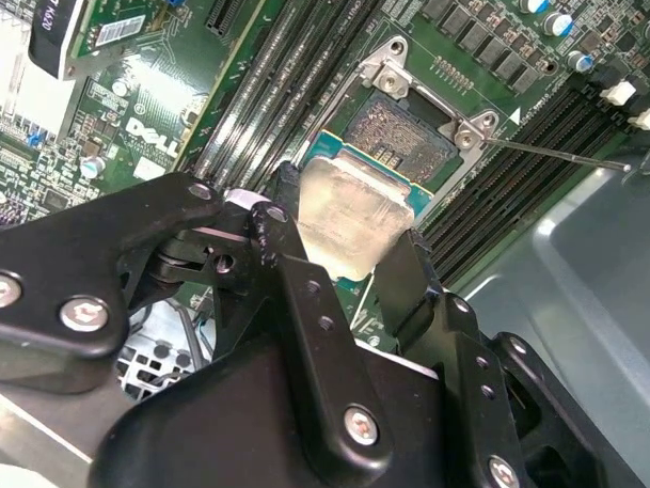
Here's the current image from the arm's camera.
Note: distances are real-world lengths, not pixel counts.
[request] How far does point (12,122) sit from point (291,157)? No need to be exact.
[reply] Approximately 135 mm
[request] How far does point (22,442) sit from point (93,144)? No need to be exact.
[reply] Approximately 179 mm
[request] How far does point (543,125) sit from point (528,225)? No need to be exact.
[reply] Approximately 57 mm
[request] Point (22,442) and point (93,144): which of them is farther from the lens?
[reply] Point (93,144)
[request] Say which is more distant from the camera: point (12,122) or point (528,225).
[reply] Point (528,225)
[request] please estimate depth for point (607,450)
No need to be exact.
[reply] Approximately 90 mm
